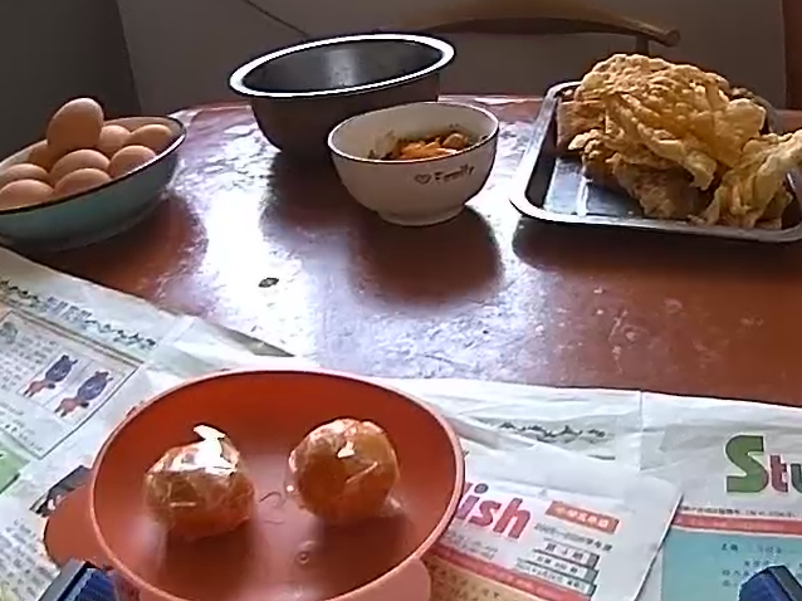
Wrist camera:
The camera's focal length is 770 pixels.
Tell me the width of the white bowl @ (410, 192) in the real world. Measure in inches. Just the number. 4.0
Depth reading at the white bowl @ (410, 192) in inches? Just the number. 19.0
What's the depth of the steel bowl @ (298, 102) in this frame in inches? Just the number. 22.1
